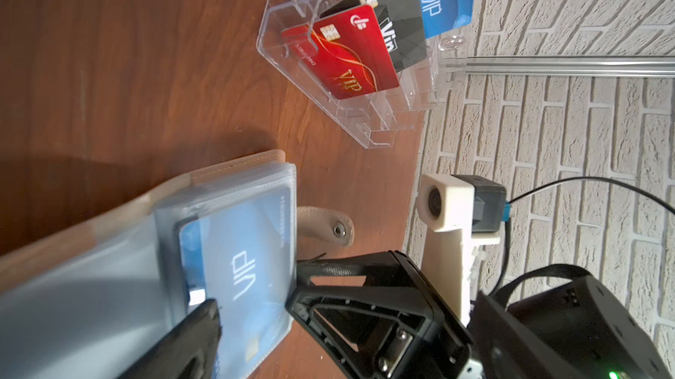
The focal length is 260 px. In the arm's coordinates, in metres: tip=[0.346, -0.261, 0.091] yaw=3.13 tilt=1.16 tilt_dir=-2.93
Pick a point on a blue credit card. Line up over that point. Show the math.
Blue credit card: at (241, 265)
Going straight down, the gripper lands at: (243, 267)
Offset right in the image ~ -0.001 m
Offset up in the image ~ 0.002 m
Image right, in the arm's axes = (cos(yaw), sin(yaw)) = (cos(3.13), sin(3.13)) = (-1.000, 0.012)
Image up, in the arm's axes = (-sin(yaw), cos(yaw)) = (-0.012, -1.000)
Move = offset right * image right + offset up * image up = -0.001 * (-1.000, 0.012) + 0.002 * (-0.012, -1.000) = (0.001, -0.002) m
New position = tip + move = (0.346, -0.261) + (0.001, -0.002) = (0.347, -0.263) m
Length of the move = sqrt(0.001**2 + (-0.002)**2) = 0.002 m
Already lined up (within 0.02 m)? 0.002 < 0.02, so yes
